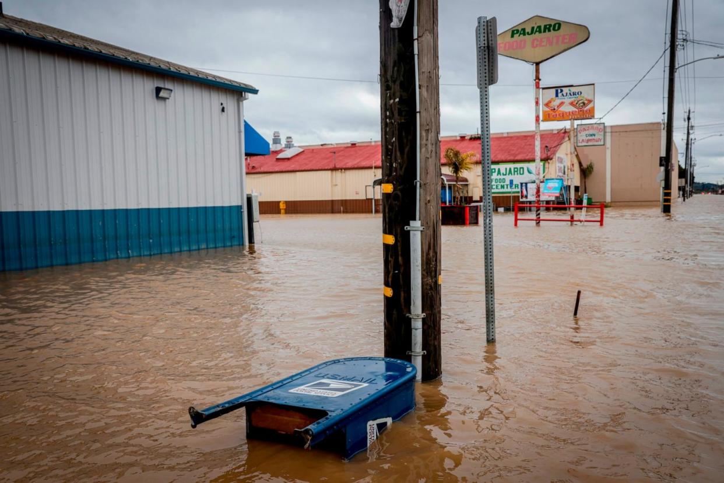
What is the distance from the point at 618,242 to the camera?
14750 mm

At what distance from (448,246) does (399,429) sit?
11.9 metres

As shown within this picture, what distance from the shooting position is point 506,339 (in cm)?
570

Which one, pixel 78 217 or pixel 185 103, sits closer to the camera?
pixel 78 217

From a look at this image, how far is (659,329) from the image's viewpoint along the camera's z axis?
5.91 m

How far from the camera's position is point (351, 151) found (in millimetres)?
48781

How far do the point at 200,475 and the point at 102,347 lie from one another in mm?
2956

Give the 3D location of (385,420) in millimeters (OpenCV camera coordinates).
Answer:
(138, 1043, 3428)

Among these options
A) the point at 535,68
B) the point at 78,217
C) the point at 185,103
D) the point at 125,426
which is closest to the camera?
the point at 125,426

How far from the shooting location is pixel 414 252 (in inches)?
167

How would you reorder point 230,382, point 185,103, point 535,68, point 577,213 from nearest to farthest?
1. point 230,382
2. point 185,103
3. point 535,68
4. point 577,213

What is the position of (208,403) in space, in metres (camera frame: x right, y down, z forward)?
(-1.05, 1.12, 4.05)

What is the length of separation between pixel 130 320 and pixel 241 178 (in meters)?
10.5

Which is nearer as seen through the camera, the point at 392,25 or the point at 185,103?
the point at 392,25

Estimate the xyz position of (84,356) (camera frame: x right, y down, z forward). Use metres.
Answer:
(-2.45, 1.02, 5.18)

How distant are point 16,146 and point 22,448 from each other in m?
9.33

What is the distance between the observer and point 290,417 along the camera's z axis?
3.25 m

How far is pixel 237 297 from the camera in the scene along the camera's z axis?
8117mm

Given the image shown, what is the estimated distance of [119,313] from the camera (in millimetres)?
7016

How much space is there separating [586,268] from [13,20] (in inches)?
512

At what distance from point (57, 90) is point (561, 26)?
19076 millimetres

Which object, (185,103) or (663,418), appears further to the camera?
(185,103)

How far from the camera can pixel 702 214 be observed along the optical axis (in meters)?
31.3
